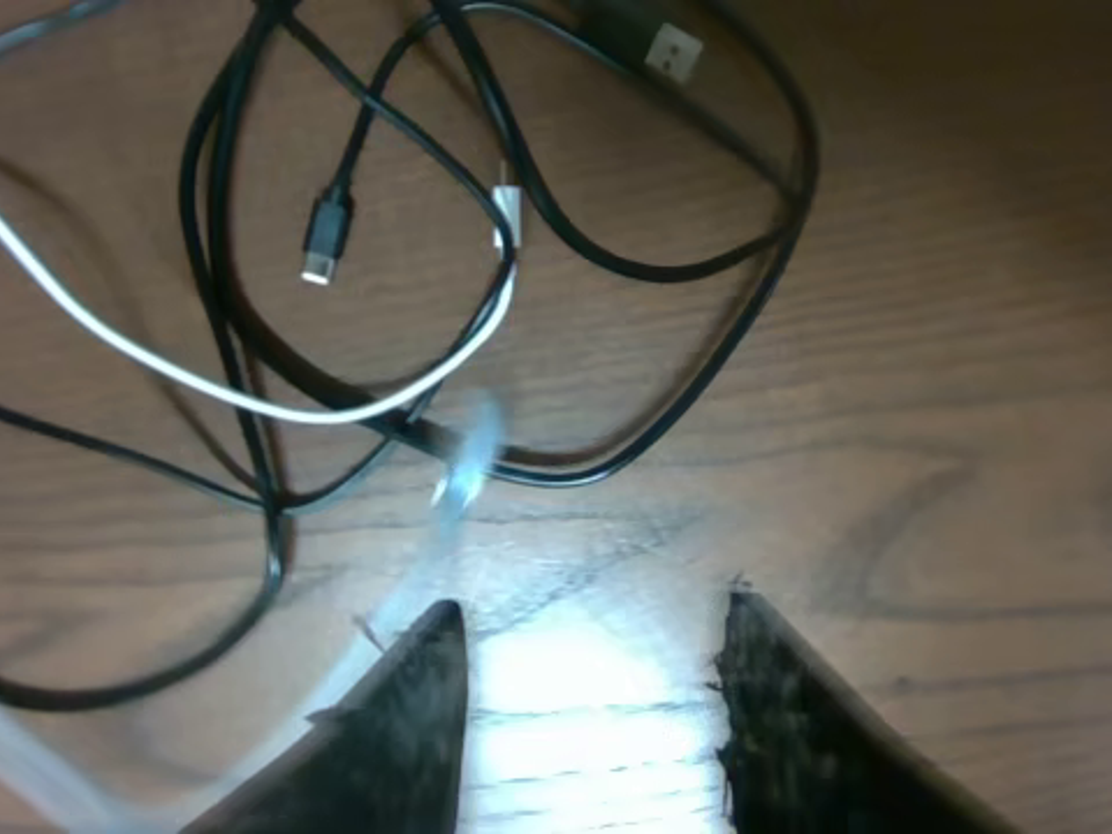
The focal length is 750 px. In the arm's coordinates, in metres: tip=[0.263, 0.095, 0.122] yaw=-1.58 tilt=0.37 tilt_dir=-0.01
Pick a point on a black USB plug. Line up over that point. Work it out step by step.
Black USB plug: pixel (327, 228)
Going straight down, the gripper lands at: (584, 500)
Error right in the image ≈ -0.074 m
Error up in the image ≈ 0.081 m
Image right, in the arm's axes = (cos(yaw), sin(yaw)) = (cos(-1.58), sin(-1.58)) = (-0.009, -1.000)
Image up, in the arm's axes = (-sin(yaw), cos(yaw)) = (1.000, -0.009)
Move = error right * image right + error up * image up = -0.074 * (-0.009, -1.000) + 0.081 * (1.000, -0.009) = (0.082, 0.073) m
New position = tip + move = (0.263, 0.095) + (0.082, 0.073) = (0.345, 0.168) m
Distance to move = sqrt(0.082^2 + 0.073^2) = 0.110 m
Already lined up (within 0.02 m)? 0.110 >= 0.02, so no
